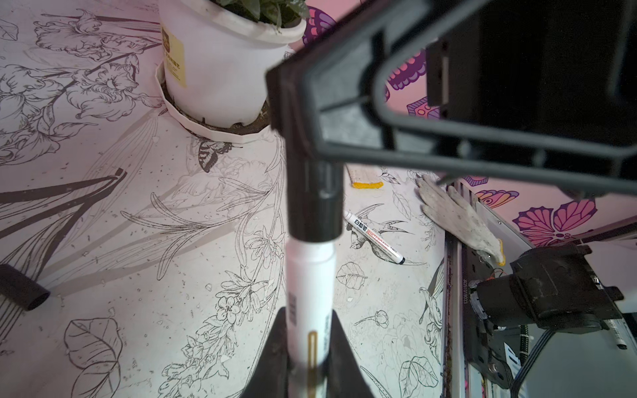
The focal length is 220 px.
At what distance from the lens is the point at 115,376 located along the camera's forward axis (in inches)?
6.30

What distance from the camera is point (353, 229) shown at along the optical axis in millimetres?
337

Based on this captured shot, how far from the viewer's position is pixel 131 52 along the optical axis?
31.2 centimetres

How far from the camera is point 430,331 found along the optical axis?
306 millimetres

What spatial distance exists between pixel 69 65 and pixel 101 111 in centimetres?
7.2

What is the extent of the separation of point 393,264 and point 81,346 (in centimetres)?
34.1

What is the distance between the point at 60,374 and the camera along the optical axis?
0.490 feet

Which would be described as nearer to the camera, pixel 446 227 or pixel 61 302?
pixel 61 302

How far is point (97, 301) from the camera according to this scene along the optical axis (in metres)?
0.175

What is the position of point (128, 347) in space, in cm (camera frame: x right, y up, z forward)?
(-13.5, -10.9, 17.0)

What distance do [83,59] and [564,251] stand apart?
2.074ft

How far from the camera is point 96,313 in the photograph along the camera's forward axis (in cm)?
17.1

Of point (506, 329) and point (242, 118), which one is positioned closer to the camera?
point (242, 118)

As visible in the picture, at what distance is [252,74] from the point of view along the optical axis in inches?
10.20

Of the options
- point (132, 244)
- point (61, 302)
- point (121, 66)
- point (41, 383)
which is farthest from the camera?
point (121, 66)

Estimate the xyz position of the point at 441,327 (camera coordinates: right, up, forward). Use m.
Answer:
(0.193, -0.178, 0.318)

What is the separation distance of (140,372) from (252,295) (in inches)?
3.80

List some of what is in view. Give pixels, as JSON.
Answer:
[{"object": "black cap", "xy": [313, 203]}]
